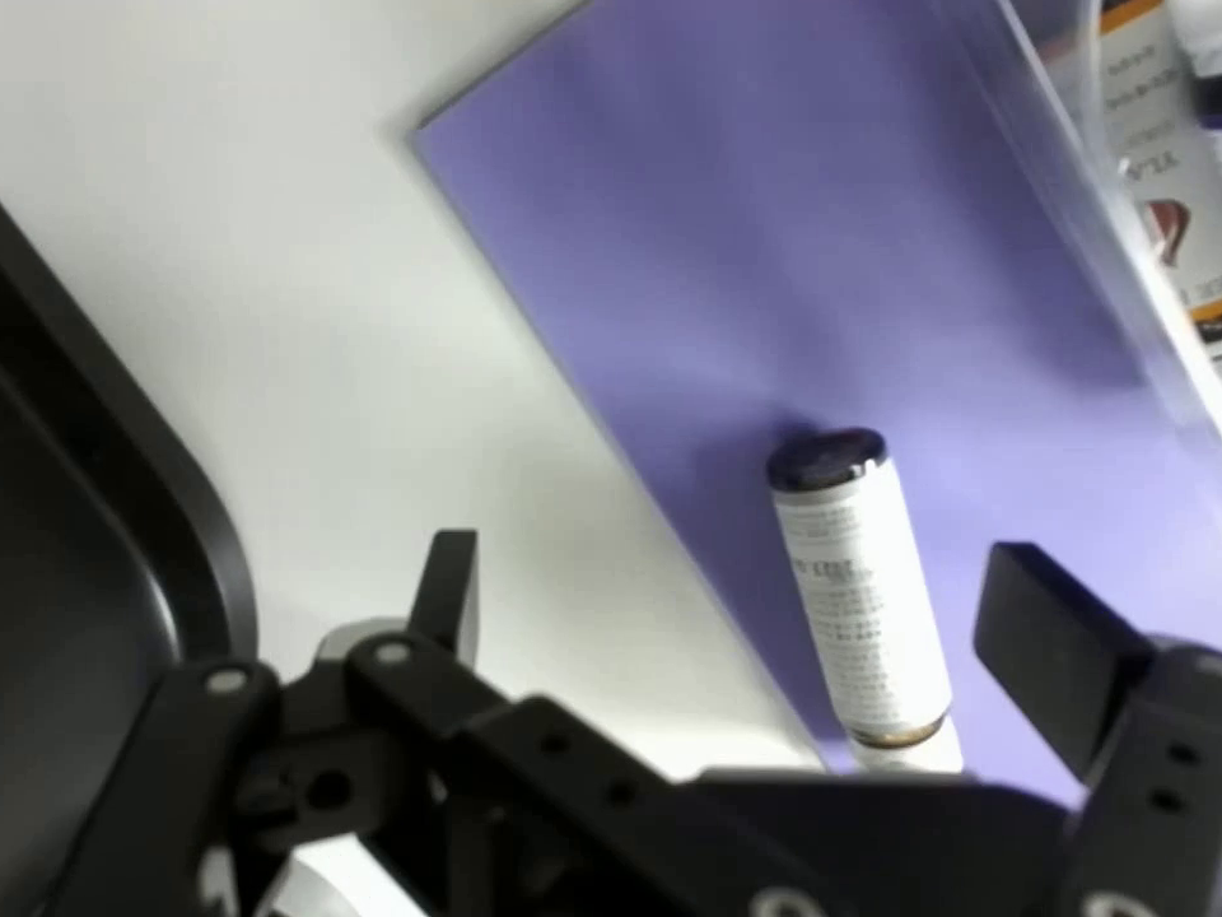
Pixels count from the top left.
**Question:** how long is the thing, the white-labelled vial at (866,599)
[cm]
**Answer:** 6.6 cm

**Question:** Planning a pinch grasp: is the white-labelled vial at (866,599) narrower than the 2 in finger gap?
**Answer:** Yes

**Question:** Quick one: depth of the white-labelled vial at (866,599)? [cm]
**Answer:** 18.0 cm

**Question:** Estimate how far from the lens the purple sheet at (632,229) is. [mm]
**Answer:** 182 mm

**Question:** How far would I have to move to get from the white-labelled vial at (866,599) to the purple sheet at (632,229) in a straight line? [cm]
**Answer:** 8.5 cm

